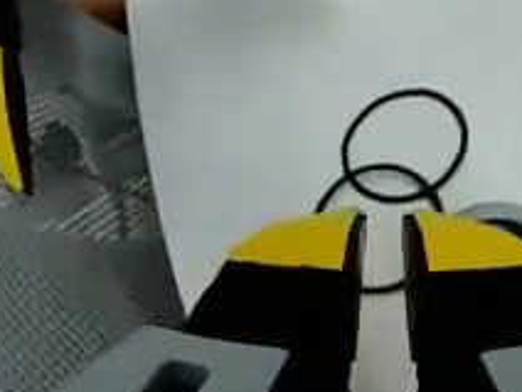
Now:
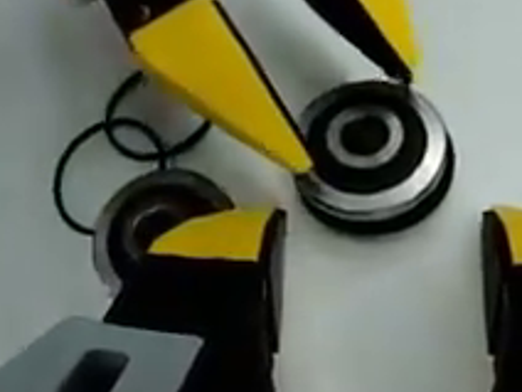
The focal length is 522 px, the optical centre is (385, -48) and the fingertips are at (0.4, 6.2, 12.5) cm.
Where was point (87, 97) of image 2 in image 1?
[314, 147]
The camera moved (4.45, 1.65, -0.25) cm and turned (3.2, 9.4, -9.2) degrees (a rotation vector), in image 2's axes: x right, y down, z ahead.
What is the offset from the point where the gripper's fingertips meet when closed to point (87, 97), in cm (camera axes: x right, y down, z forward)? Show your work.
Same point in image 1: (314, 147)
Lens distortion: too large to triangulate
Depth by eye ≈ 16.5 cm
Right of the camera ≈ -11.0 cm
Down from the camera ≈ 5.3 cm
Offset = (right, down, depth) - fingertips = (-11.0, 5.3, 16.5) - (0.4, 6.2, 12.5) = (-11.4, -0.9, 4.0) cm
Between the fingers? no
